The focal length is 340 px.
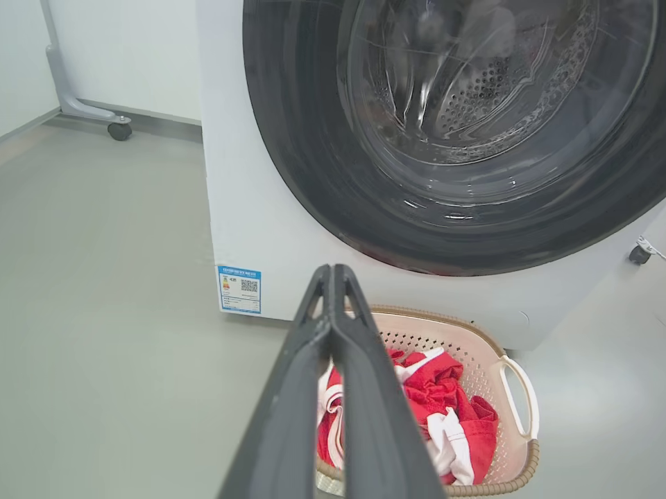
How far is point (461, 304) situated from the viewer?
0.57 metres

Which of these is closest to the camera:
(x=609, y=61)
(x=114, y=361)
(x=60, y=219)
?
(x=609, y=61)

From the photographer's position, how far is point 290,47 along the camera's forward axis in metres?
0.33

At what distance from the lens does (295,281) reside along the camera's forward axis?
54.5cm

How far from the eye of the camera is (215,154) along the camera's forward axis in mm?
423

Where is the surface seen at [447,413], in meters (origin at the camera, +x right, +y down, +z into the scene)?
(0.161, 0.229, 0.463)

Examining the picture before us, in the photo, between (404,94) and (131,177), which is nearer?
(404,94)

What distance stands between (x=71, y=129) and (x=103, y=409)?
0.93 meters

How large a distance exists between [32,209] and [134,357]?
0.48 metres

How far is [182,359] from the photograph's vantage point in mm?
550

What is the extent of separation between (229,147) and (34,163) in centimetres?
79.6

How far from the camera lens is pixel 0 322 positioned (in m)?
0.53

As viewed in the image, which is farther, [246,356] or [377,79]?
[246,356]

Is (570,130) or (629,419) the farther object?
(629,419)

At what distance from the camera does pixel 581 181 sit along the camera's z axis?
0.41 metres

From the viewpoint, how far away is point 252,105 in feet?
1.21

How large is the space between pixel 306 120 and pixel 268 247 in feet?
0.65

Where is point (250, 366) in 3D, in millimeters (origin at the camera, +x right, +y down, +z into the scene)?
(-139, 199, 564)

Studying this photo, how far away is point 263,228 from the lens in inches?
19.07

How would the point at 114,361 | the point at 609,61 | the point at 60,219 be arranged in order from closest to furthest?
the point at 609,61, the point at 114,361, the point at 60,219

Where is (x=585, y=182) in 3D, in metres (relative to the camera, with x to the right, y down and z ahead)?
(0.305, -0.081, 0.406)

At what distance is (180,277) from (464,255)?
0.53 meters

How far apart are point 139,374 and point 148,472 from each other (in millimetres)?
150
